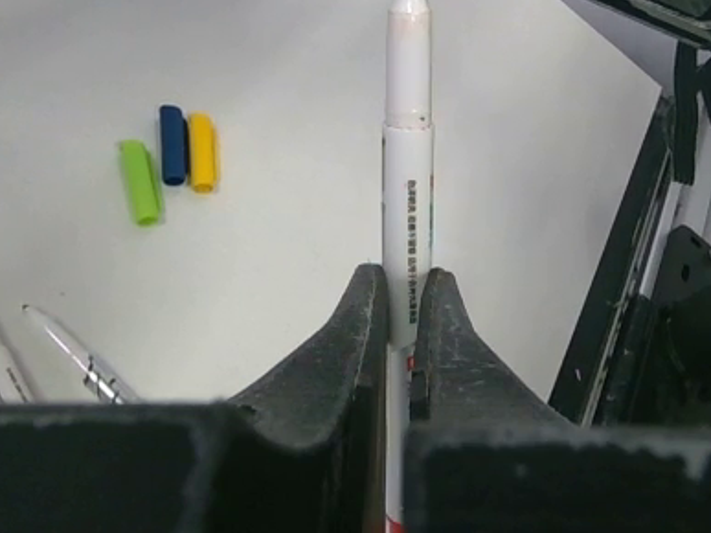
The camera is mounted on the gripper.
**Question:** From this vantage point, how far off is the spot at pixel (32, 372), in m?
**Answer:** 0.303 m.

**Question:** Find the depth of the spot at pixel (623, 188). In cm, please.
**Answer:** 51.5 cm.

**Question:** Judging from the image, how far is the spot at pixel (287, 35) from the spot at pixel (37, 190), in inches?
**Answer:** 7.0 in.

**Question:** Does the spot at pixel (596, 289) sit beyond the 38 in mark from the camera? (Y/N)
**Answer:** N.

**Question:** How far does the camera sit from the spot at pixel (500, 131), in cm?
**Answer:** 48.4 cm.

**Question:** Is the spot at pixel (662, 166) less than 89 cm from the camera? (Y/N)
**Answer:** Y.

